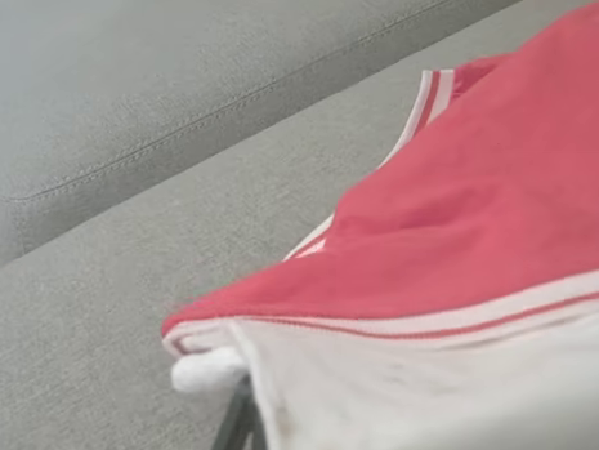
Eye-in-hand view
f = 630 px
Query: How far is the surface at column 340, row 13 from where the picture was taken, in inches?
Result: 24.0 in.
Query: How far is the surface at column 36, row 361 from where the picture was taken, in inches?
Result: 9.5 in.
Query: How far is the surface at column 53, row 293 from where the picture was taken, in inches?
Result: 11.3 in.
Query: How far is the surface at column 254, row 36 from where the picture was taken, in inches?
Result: 23.7 in.
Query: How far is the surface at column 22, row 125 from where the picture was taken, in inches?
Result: 23.6 in.
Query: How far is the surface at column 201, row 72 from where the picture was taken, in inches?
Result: 22.6 in.
